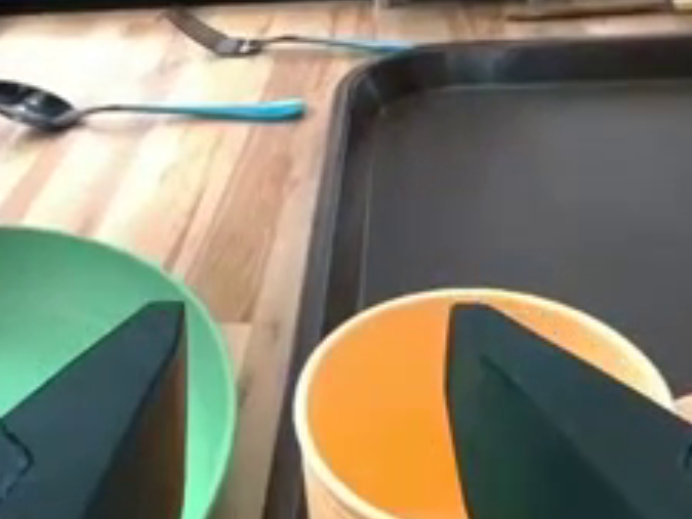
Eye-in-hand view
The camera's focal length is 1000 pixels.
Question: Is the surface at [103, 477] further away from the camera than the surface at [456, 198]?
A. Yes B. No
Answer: B

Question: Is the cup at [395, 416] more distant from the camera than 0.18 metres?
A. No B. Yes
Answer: B

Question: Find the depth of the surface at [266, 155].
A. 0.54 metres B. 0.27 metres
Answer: A

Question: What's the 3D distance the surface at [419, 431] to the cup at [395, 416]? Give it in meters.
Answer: 0.01 metres.

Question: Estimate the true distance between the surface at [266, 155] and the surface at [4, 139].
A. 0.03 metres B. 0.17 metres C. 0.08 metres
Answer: B

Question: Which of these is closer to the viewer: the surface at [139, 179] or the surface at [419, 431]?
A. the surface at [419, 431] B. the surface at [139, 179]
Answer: A

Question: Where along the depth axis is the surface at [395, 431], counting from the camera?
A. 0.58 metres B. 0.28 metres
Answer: B

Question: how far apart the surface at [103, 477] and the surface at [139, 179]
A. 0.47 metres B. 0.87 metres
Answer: A

